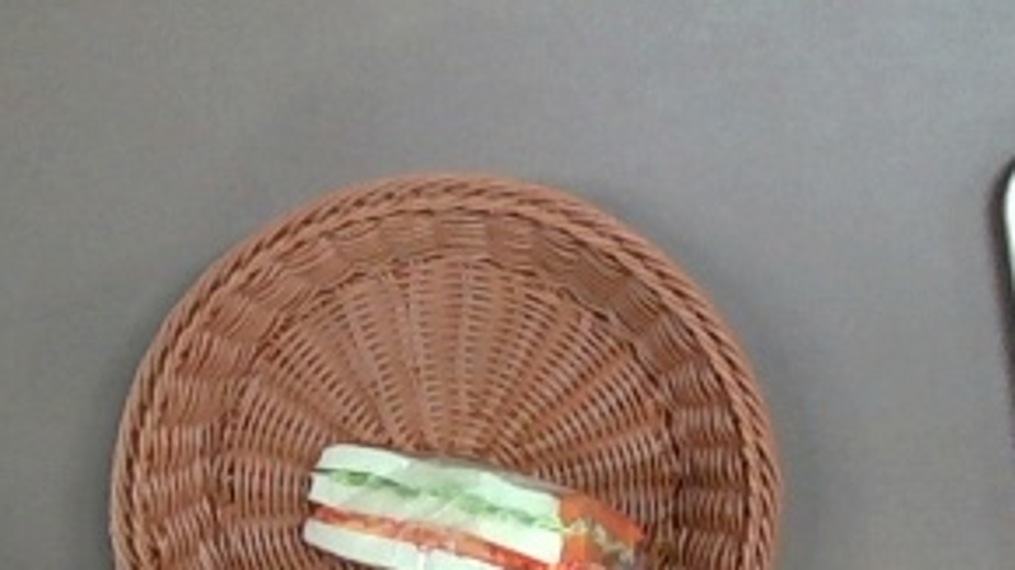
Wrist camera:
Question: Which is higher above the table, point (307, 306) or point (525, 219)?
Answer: point (525, 219)

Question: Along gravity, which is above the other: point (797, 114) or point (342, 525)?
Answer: point (342, 525)

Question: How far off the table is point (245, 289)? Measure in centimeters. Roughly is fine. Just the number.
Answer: 5

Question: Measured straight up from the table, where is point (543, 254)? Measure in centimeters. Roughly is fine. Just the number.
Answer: 3

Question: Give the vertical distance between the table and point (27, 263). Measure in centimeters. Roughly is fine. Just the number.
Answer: 0

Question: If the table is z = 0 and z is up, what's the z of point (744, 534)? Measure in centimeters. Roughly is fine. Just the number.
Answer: 5

